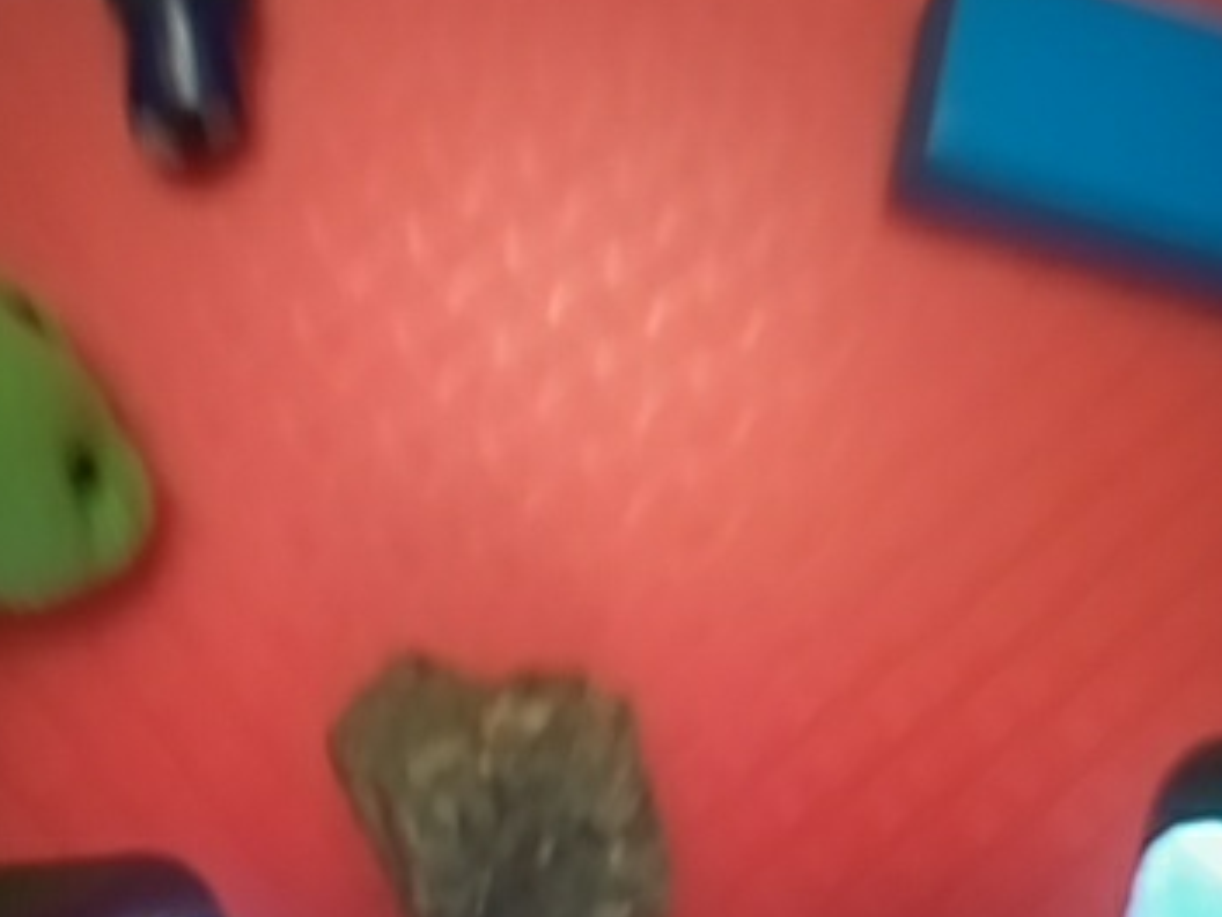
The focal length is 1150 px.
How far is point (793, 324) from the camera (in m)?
0.132
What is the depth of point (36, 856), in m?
0.118
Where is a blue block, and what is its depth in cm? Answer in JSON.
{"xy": [1095, 119], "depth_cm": 12.5}
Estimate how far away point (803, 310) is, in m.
0.132
